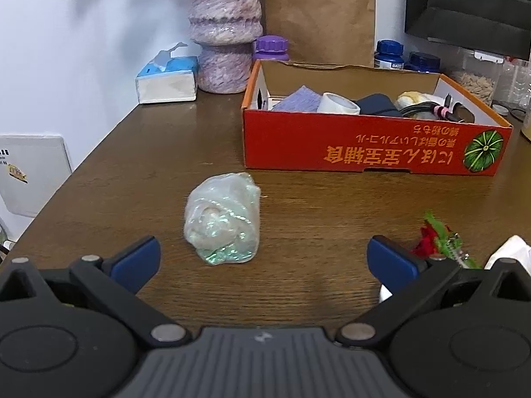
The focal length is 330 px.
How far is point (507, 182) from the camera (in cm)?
33.3
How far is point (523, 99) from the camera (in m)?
0.605
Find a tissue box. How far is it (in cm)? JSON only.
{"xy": [176, 83], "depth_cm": 52.5}
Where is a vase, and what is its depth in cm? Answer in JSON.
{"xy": [226, 7], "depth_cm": 48.3}
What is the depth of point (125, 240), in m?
0.257
